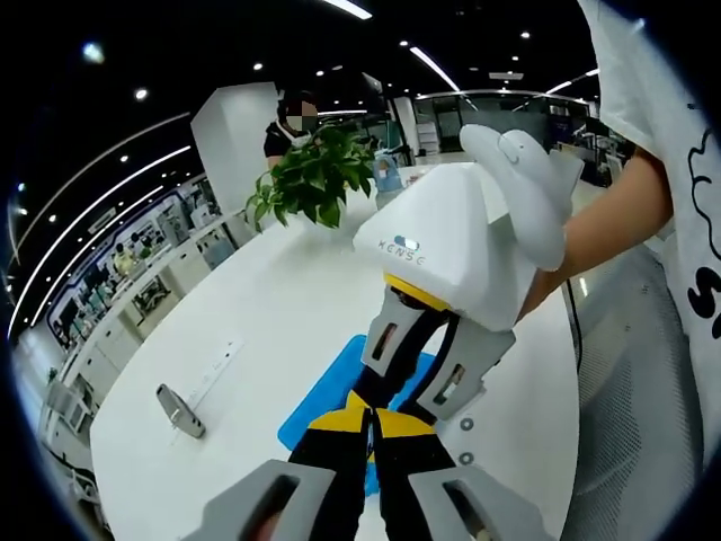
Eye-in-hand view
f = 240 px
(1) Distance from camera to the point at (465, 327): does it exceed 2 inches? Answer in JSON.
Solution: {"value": true}
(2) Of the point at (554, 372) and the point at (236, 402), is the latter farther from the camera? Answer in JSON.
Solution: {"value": true}
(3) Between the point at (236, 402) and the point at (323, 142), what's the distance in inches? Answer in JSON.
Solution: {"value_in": 25.0}
